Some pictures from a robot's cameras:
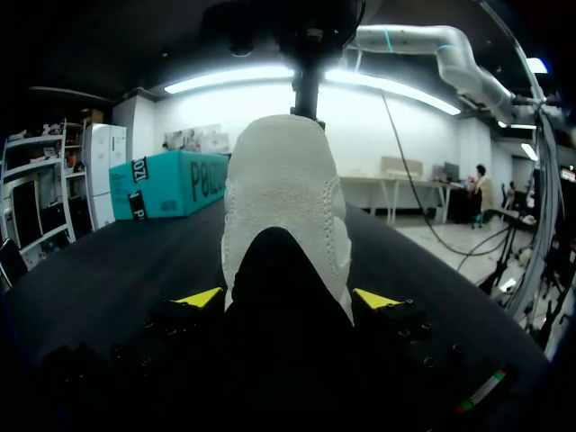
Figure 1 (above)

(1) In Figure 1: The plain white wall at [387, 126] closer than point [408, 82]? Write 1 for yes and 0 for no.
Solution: 0
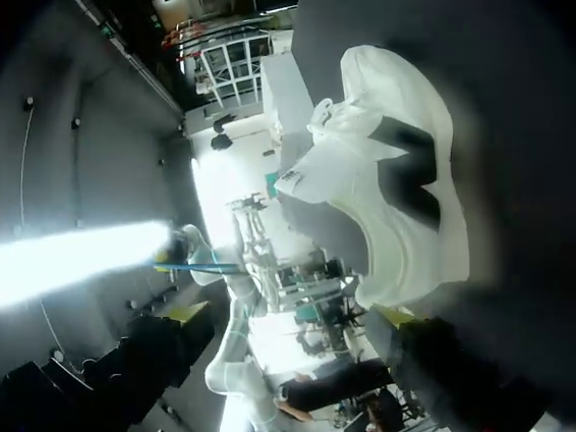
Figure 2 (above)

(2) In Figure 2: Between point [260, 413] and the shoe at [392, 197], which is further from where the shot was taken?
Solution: Point [260, 413].
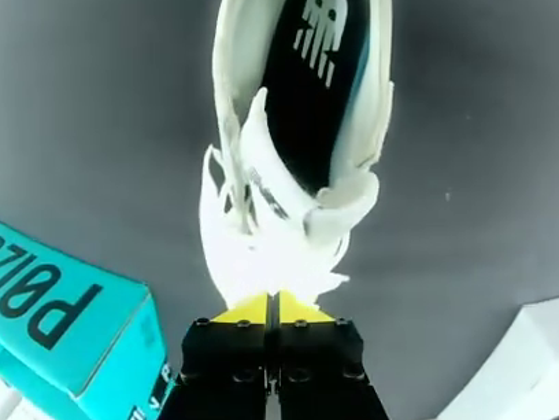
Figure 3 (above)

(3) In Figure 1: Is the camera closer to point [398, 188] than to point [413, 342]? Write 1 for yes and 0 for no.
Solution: 0
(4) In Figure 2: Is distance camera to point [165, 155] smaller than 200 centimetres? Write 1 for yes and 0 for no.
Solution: 0
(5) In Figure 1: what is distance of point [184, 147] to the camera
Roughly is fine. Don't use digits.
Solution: Two hundred eighty-four centimetres.
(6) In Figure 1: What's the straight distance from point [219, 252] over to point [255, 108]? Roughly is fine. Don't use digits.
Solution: Three hundred twenty centimetres.
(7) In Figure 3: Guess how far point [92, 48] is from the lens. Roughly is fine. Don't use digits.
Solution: Nineteen centimetres.
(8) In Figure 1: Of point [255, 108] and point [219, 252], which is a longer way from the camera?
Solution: Point [255, 108].
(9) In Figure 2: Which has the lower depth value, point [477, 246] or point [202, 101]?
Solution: Point [477, 246].
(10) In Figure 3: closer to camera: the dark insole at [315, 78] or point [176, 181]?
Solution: The dark insole at [315, 78].
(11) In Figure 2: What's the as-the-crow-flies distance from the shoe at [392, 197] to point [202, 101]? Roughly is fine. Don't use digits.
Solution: Five hundred sixty-eight centimetres.
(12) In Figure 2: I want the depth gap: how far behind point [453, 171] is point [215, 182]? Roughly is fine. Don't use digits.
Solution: Four hundred fifty-three centimetres.
